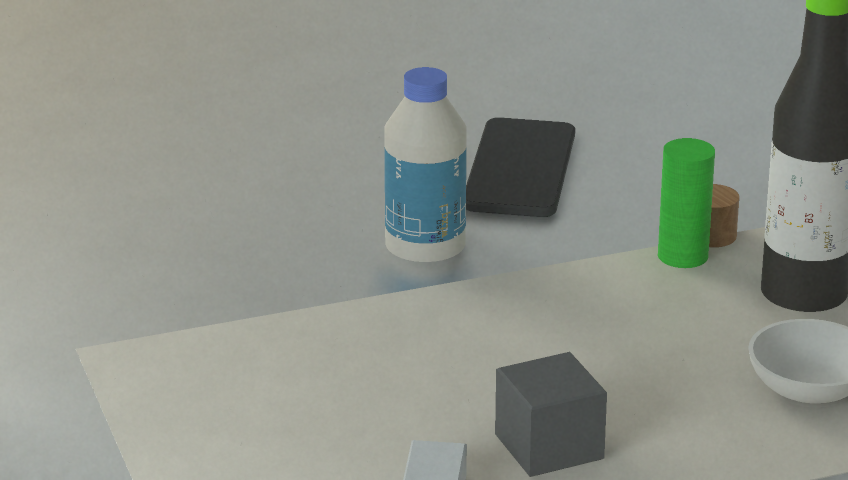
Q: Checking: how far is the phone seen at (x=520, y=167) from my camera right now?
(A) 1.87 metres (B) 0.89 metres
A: A
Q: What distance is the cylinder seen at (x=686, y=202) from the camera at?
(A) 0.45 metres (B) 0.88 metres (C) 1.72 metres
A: C
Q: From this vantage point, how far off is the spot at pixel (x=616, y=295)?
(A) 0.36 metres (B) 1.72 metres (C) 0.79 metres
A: B
